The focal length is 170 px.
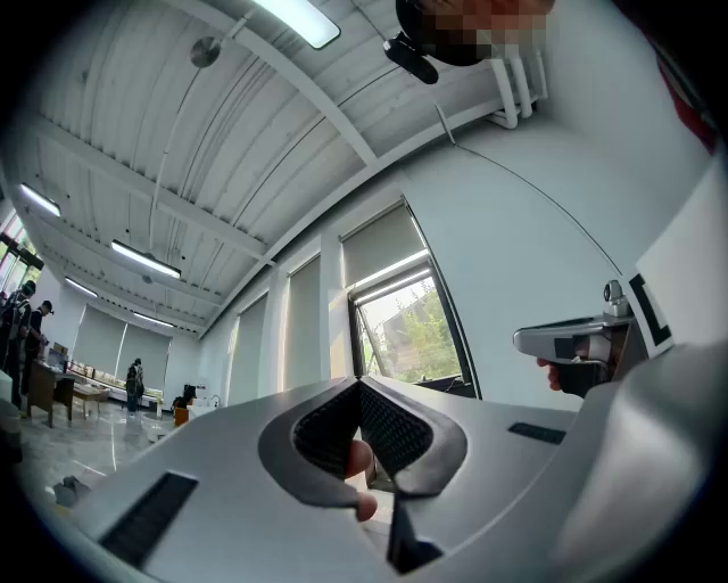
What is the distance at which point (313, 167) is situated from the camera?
1.34 meters

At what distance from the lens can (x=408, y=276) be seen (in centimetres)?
118.3

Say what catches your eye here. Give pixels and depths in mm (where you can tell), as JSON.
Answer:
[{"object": "pale screen", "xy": [383, 240], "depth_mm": 1378}, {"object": "window", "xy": [412, 336]}]

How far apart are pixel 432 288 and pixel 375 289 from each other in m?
0.43

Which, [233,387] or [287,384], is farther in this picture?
[233,387]

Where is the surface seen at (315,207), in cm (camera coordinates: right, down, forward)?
(-43.2, -79.7, 150.5)

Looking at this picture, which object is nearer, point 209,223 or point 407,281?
point 407,281

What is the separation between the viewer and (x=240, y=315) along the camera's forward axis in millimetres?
2831

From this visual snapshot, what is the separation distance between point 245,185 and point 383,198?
4.440ft

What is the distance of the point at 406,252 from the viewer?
1197mm

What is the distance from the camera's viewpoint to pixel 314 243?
5.642 ft

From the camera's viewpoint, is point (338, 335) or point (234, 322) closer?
point (338, 335)

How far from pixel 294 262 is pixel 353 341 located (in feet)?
4.09

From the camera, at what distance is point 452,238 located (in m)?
0.82

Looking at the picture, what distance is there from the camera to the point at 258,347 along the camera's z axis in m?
2.02

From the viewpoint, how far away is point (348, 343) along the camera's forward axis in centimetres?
119.6

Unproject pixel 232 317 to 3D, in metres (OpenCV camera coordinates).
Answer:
(-2.452, 0.486, 2.810)

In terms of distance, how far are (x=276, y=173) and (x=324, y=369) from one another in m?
1.71
